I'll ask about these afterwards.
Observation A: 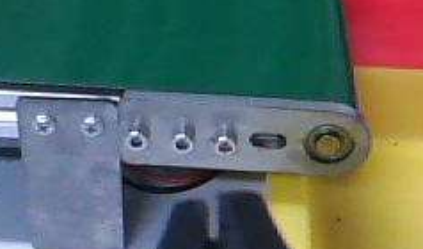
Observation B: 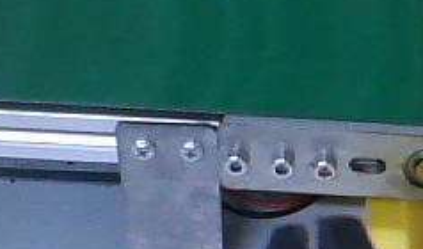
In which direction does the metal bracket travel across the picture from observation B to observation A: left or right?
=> left
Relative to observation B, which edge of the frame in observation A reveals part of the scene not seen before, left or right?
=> right
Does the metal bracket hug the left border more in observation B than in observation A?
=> no
